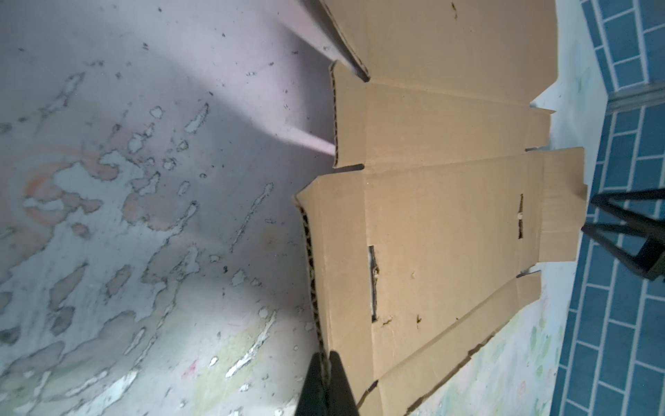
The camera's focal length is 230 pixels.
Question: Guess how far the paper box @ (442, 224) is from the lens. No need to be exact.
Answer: 0.21 m

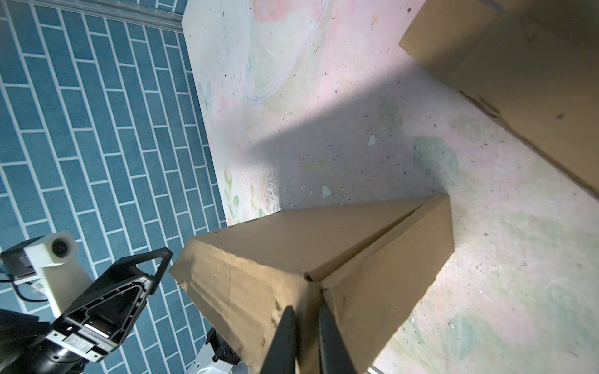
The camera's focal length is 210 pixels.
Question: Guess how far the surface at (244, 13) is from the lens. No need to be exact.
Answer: 0.36 m

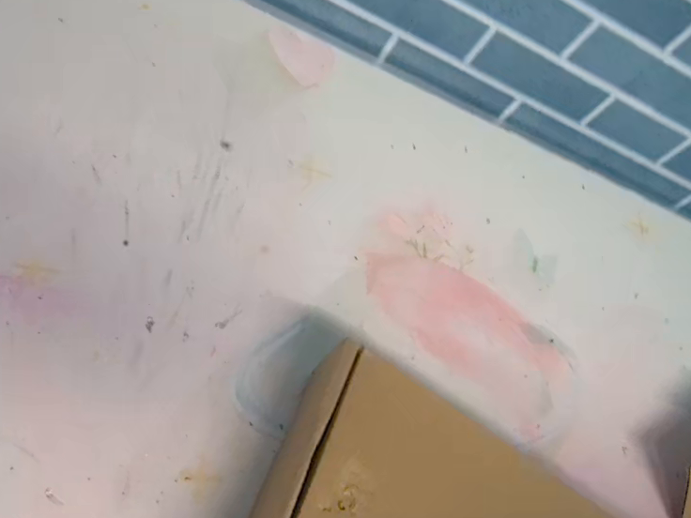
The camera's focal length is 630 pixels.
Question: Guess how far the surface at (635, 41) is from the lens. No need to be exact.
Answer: 0.56 m

